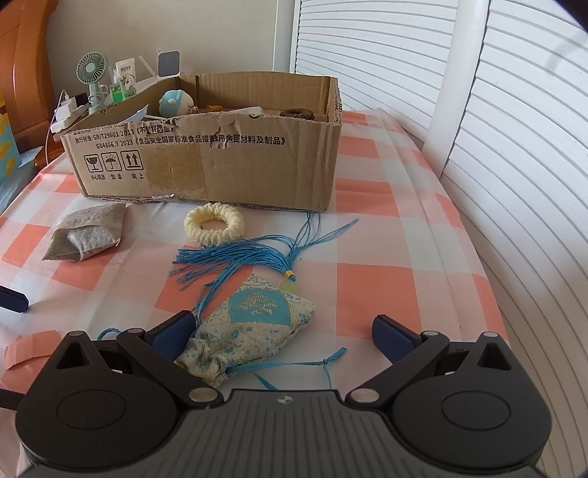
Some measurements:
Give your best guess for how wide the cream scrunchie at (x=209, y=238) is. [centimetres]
Approx. 4.3 centimetres
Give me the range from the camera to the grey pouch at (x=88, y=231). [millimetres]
Approx. 175 millimetres
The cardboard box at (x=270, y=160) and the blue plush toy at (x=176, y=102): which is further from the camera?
The blue plush toy
